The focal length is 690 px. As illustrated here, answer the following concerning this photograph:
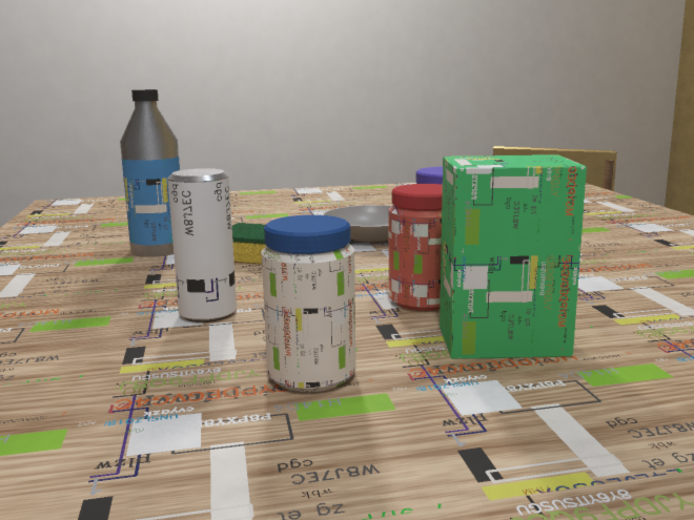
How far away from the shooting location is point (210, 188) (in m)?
0.595

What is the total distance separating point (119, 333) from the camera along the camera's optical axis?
0.606 meters

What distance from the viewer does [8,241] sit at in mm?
938

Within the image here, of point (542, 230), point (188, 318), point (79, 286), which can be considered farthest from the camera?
point (79, 286)

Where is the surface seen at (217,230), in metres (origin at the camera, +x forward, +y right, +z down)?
(0.607, -0.114, -0.026)

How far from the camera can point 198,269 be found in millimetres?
610

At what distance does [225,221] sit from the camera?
613mm

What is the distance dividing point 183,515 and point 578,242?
0.335 m

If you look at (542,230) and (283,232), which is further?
(542,230)

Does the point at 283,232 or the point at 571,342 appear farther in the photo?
the point at 571,342

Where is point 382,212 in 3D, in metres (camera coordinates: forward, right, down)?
(0.981, 0.050, -0.068)

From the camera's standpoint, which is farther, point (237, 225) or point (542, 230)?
point (237, 225)

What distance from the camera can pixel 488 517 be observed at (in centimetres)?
35.2

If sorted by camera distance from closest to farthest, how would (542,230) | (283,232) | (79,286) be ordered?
(283,232) < (542,230) < (79,286)

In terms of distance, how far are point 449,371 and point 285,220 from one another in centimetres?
16.8

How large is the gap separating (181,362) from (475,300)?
23.5cm

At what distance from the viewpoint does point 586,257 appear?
813 millimetres

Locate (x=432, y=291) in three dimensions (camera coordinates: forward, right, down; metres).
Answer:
(0.635, 0.079, 0.029)

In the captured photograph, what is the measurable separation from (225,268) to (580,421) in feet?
1.084

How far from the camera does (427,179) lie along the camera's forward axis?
793 mm

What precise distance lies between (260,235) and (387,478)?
468 millimetres

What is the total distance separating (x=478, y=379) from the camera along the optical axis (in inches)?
19.86

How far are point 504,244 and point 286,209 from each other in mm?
642
